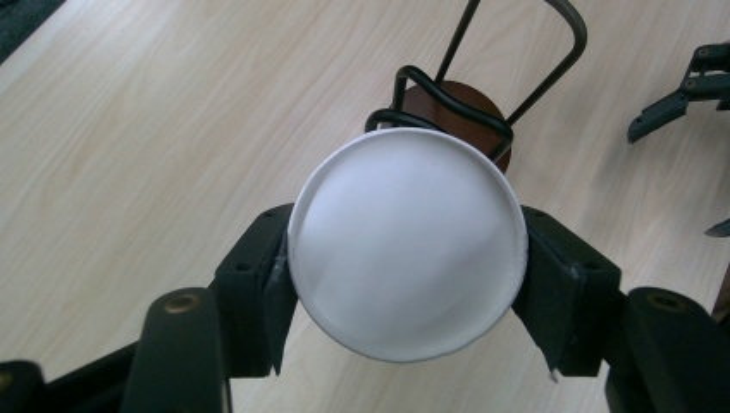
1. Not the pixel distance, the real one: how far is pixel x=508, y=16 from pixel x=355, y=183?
338 mm.
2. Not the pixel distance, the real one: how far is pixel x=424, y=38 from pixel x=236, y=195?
213 mm.
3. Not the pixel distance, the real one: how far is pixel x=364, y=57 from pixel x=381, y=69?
19 mm.
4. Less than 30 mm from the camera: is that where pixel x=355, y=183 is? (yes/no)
No.
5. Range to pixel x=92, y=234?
282 mm.
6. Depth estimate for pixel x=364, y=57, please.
327 mm.
